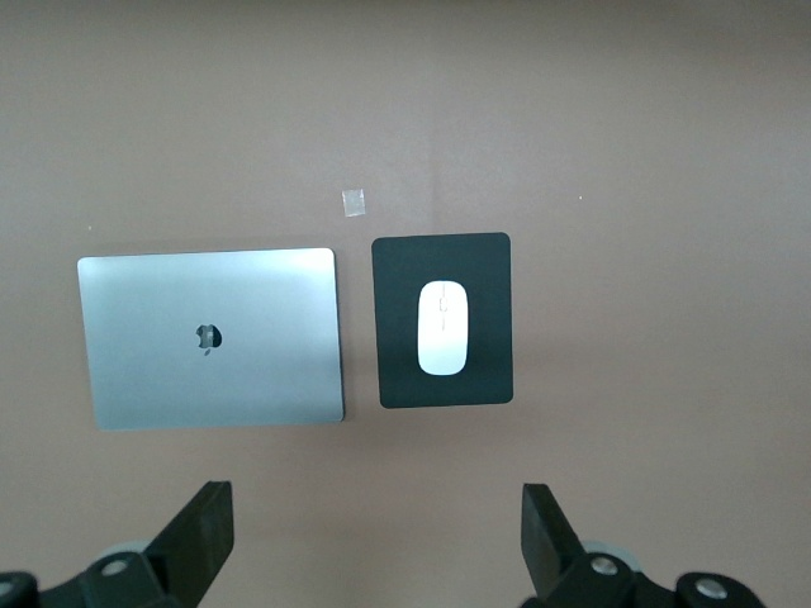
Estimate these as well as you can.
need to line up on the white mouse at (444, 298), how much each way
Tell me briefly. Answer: Just 0.051m right and 0.038m up.
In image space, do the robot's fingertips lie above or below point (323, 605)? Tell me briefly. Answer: The robot's fingertips appear above point (323, 605) in the shot.
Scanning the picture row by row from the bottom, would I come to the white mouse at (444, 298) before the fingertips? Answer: No.
